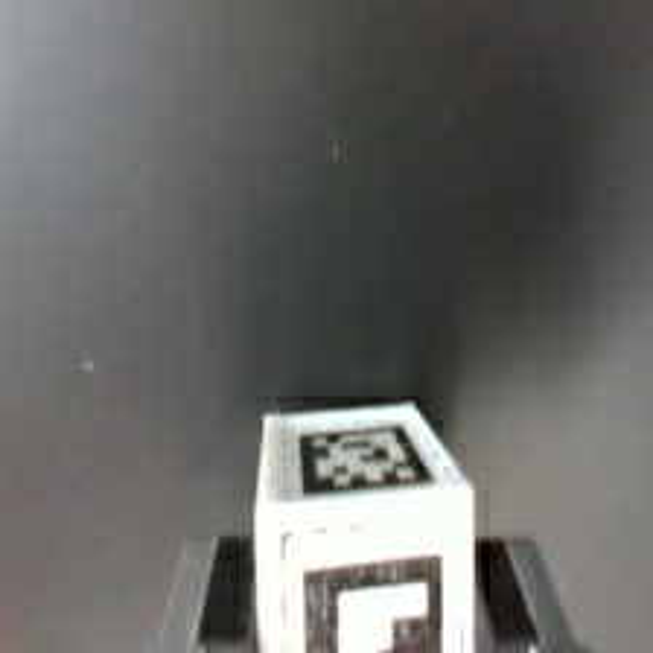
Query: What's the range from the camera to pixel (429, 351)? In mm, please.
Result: About 94 mm.
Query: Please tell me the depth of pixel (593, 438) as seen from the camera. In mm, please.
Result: The camera is 99 mm from pixel (593, 438).
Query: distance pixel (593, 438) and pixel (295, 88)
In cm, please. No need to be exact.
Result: Roughly 7 cm in a straight line.
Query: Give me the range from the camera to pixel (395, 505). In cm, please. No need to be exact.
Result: That's 6 cm.
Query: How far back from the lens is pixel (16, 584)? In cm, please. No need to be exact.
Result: It's roughly 10 cm from the lens.
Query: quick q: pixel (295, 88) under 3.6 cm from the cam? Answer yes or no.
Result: No.
